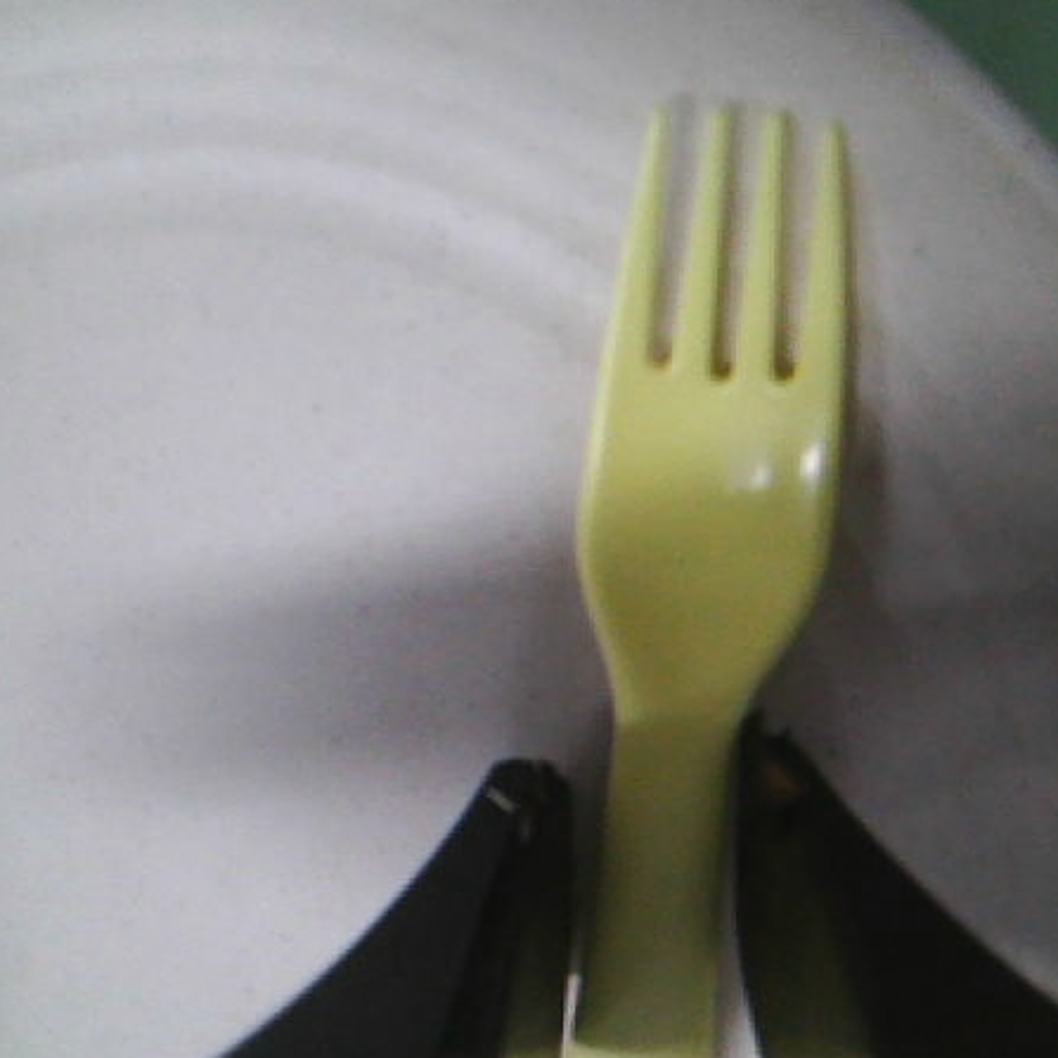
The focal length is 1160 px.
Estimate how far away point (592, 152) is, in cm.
11.6
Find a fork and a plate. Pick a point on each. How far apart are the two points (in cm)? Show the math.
Fork: pixel (711, 486), depth ≈ 11.2 cm
Plate: pixel (247, 266), depth ≈ 12.4 cm
Offset across the image ≈ 5.4 cm
Depth offset = 12.4 - 11.2 = 1.2 cm
Total distance = √(offset across the image² + depth offset²) = √(5.4² + 1.2²) = 5.5 cm
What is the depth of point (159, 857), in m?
0.138
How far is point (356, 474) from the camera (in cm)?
12.7
